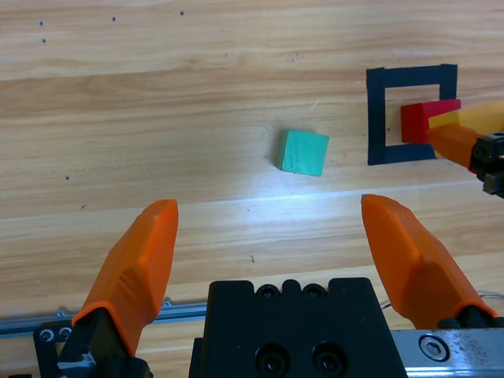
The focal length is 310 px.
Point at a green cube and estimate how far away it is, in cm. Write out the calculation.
Position in the image: (303, 152)
Edges: (296, 173), (303, 130)
Span in the image = √((303 - 296)² + (173 - 130)²) = 44 px
Physical span ≈ 4.2 cm
Depth = focal length · physical span / span in the image = 310 · 4.2 / 44 = 29.6 cm
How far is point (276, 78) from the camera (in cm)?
32.4
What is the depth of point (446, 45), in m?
0.33
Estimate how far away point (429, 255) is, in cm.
9.4
